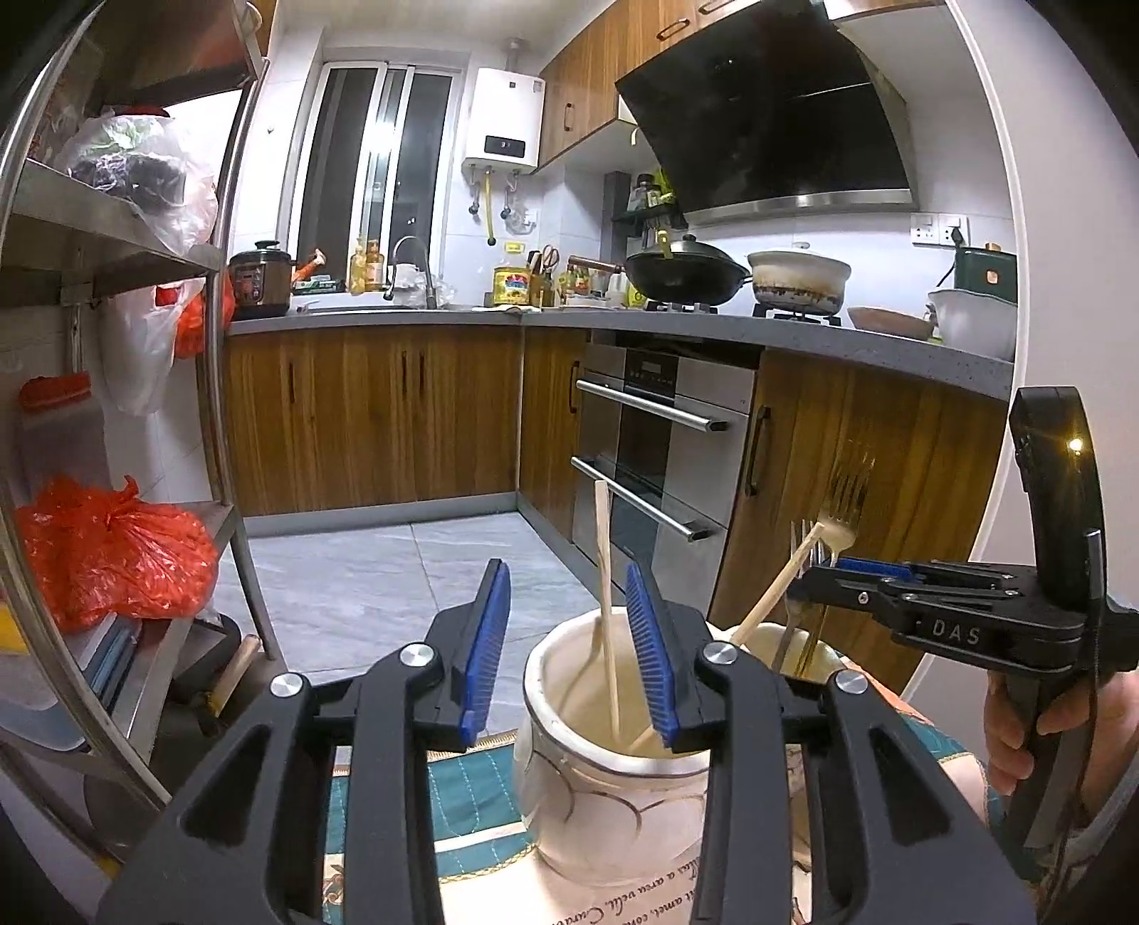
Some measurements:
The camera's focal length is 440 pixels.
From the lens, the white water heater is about 155 cm away.
